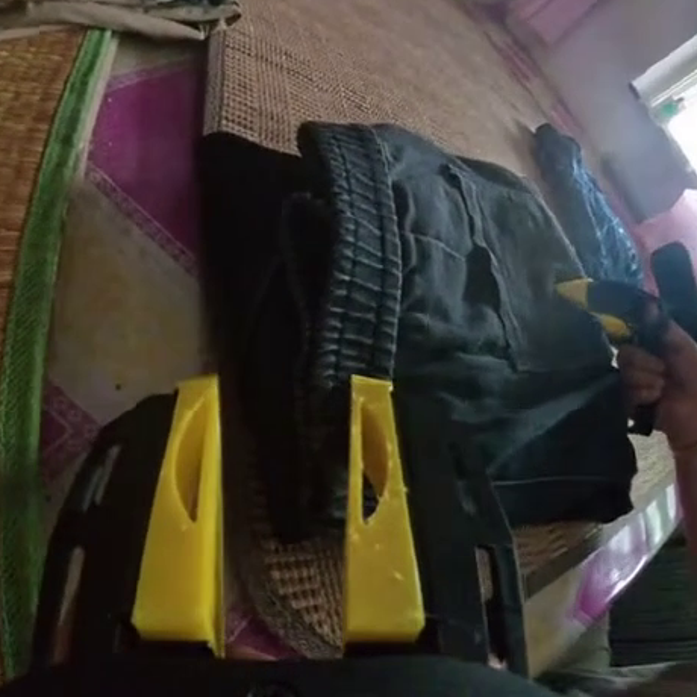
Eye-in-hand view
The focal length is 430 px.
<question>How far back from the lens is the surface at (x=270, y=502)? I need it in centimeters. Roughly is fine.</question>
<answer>It's about 20 centimeters away.</answer>
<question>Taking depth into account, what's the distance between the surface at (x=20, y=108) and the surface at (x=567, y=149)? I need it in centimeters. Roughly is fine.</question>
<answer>Best guess: 90 centimeters.</answer>
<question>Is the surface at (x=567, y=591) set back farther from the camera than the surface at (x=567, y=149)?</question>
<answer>No.</answer>
